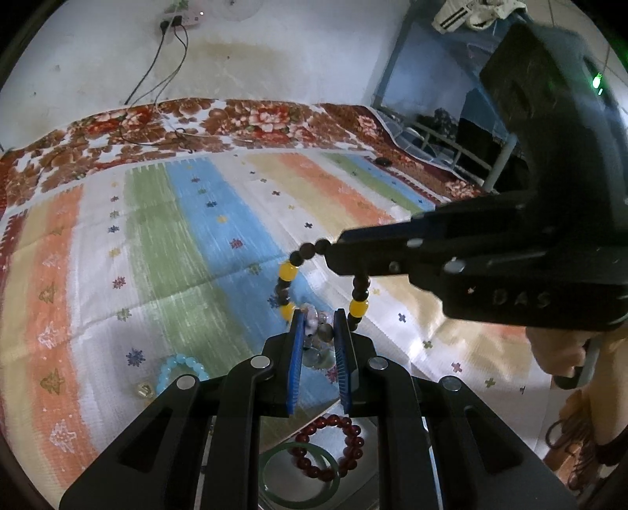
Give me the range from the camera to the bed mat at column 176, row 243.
roughly 32.2cm

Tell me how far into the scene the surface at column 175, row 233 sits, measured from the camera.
roughly 33.6cm

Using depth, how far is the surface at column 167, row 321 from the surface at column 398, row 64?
roughly 168.7cm

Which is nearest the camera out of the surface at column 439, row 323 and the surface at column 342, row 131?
the surface at column 439, row 323

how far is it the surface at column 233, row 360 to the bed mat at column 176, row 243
roughly 20.2cm

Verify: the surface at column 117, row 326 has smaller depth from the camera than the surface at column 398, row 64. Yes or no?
yes

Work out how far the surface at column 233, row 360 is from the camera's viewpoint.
roughly 23.4cm

